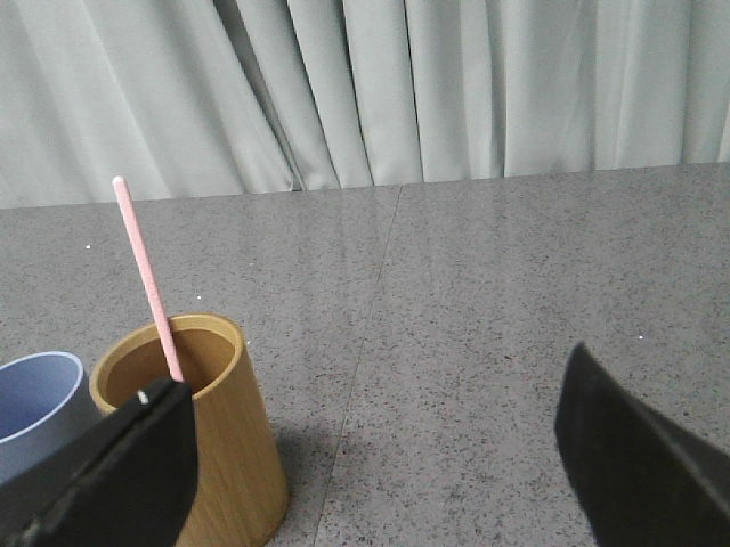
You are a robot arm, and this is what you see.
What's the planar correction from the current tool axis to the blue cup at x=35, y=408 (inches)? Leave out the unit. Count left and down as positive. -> [8.7, 6.1]
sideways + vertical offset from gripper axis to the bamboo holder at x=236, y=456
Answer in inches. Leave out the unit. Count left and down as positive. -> [2.8, 5.2]
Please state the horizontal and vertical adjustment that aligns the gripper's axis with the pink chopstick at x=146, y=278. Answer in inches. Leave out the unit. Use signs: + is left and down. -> [4.6, 1.6]
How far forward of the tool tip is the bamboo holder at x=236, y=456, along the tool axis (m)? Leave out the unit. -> 0.148
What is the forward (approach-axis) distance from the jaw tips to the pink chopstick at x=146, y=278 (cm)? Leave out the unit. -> 17.2
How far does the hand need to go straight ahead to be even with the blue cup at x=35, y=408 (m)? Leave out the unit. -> 0.219
